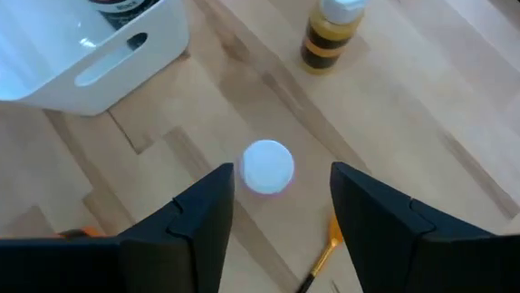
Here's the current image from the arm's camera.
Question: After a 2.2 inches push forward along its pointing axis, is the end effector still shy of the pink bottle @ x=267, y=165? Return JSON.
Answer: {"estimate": false}

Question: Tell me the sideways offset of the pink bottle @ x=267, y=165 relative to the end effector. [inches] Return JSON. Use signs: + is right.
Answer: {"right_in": -0.3}

